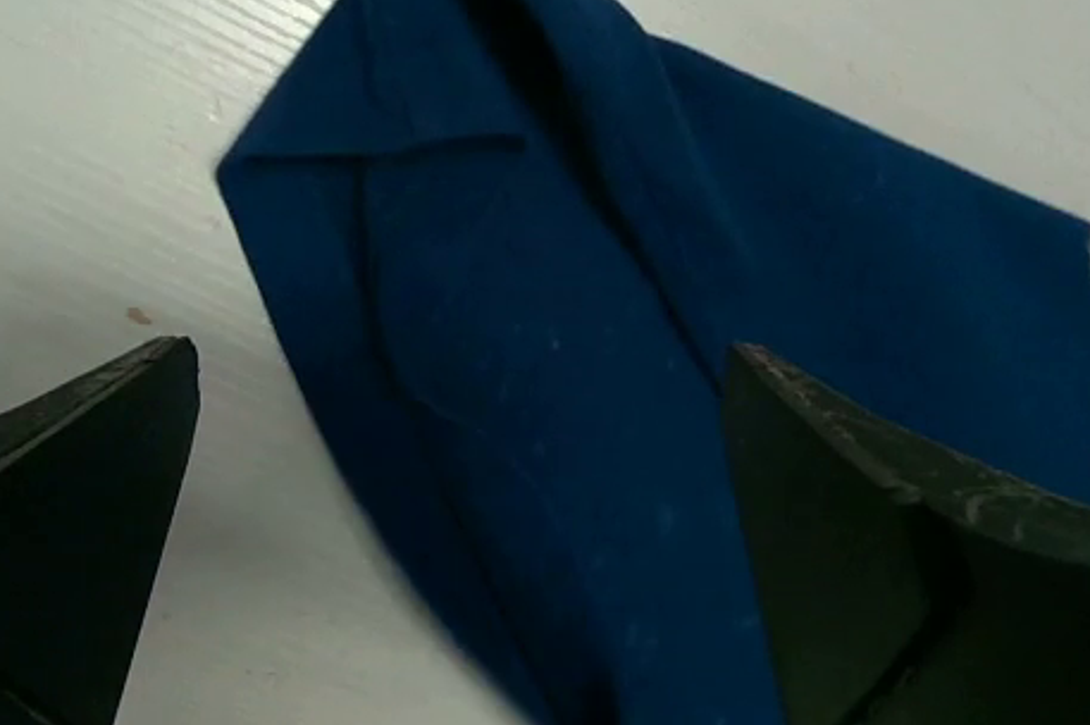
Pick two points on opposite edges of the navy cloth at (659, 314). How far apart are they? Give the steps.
True size ~ 18.9 cm
Opposite edges: (376, 528), (888, 142)
Size in the image = sqrt((888 - 376)**2 + (528 - 142)**2) = 641 px
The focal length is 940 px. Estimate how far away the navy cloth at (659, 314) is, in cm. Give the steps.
Distance = focal length * true size / size in the image = 940 * 18.9 / 641 = 27.7 cm
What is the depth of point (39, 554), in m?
0.10
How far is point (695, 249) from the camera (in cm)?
26.8
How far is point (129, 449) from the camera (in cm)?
12.3
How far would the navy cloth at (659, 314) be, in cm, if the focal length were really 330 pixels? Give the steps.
Distance = focal length * true size / size in the image = 330 * 18.9 / 641 = 9.7 cm
